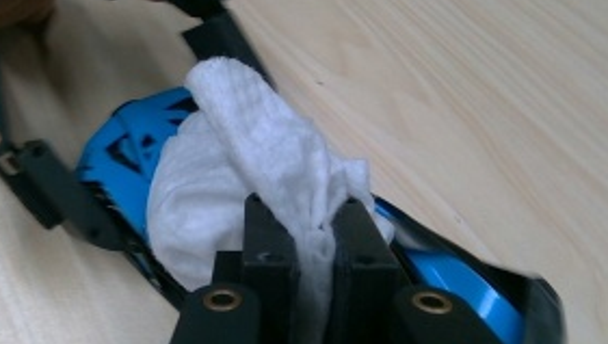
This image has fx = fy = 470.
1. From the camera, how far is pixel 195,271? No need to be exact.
9 cm
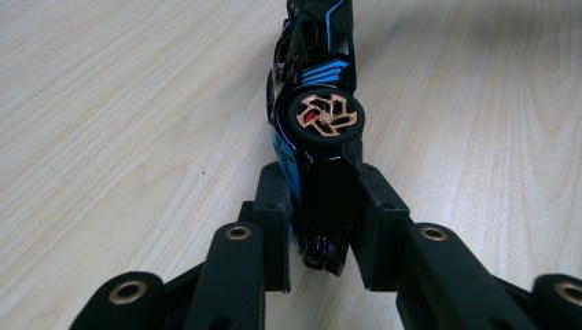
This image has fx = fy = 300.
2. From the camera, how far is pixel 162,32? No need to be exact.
24 cm
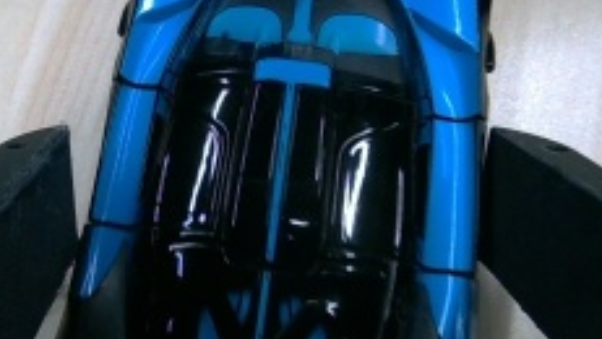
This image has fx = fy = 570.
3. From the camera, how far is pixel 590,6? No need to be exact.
13 cm
